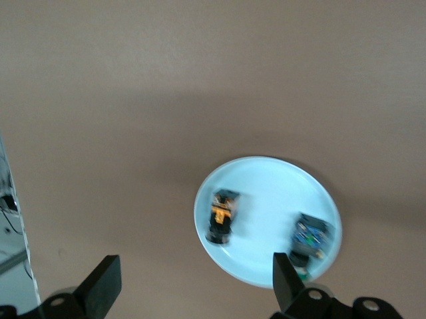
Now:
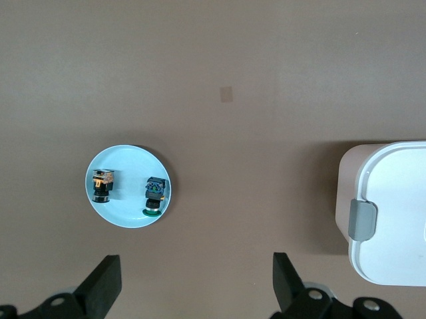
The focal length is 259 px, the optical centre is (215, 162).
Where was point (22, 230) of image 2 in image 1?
[106, 247]
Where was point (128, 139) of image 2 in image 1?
[272, 147]
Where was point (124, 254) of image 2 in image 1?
[236, 310]
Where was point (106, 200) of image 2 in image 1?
[224, 240]
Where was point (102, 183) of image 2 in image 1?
[227, 217]
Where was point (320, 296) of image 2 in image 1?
on the gripper
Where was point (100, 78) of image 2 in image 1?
[238, 37]
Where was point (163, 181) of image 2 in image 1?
[323, 225]
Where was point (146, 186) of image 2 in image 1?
[296, 230]
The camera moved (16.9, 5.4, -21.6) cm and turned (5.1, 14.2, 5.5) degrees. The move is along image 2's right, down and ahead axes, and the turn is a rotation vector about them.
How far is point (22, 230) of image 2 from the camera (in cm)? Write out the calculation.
Same point in image 1: (106, 247)
Lens distortion: small
Corrected for the turn = (106, 247) rotated by (-5.1, -14.2, -5.5) degrees = (25, 305)
Parallax in y = 305 − 230 = 75 px
Pixels from centre = 305 − 162 = 143 px
Depth = (focal length × move down − pixels from centre × move ahead) ÷ parallax = (259 × 5.4 − 143 × (-21.6)) ÷ 75 = (1398.6 − (-3088.8)) ÷ 75 = 4487.4 ÷ 75 = 59.8 cm
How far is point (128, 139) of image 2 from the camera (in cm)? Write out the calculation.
Same point in image 1: (272, 147)
Lens distortion: small
Corrected for the turn = (272, 147) rotated by (-5.1, -14.2, -5.5) degrees = (206, 168)
Parallax in x = 206 − 128 = 78 px
Pixels from centre = 206 − 215 = -9 px
Depth = (focal length × move right − pixels from centre × move ahead) ÷ parallax = (259 × 16.9 − (-9) × (-21.6)) ÷ 78 = (4377.1 − 194.4) ÷ 78 = 4182.7 ÷ 78 = 53.6 cm
